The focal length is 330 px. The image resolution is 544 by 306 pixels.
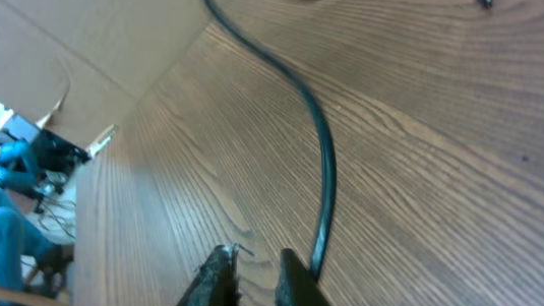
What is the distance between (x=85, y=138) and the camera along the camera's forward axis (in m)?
0.676

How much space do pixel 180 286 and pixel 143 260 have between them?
0.276 ft

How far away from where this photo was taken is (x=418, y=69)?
28.2 cm

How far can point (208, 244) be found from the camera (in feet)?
1.078

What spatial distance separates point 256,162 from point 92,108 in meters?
0.473

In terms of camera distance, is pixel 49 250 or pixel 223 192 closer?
pixel 223 192

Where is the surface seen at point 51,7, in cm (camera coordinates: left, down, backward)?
(38.0, -25.0, -54.4)

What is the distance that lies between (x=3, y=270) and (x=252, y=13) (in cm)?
157.0

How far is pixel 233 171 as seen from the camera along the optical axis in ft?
1.191

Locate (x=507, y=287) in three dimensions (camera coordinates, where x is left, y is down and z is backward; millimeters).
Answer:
(-123, 70, -177)

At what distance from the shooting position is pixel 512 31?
247 mm

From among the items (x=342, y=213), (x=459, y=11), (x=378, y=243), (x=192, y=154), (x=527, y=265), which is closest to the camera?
(x=527, y=265)

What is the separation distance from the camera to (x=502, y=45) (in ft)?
0.807

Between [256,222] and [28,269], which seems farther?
[28,269]

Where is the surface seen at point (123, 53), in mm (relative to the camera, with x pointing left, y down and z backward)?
(290, -195, -628)

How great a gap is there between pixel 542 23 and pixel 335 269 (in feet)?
0.750

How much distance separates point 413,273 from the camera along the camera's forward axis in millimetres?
206

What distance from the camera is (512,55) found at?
23.7cm

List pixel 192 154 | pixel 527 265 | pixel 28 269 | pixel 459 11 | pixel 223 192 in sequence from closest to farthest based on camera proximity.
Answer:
1. pixel 527 265
2. pixel 459 11
3. pixel 223 192
4. pixel 192 154
5. pixel 28 269

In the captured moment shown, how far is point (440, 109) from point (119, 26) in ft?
1.905

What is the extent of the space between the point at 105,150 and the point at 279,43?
1.393ft

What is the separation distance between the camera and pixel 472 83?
246 millimetres

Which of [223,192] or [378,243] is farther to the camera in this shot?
[223,192]
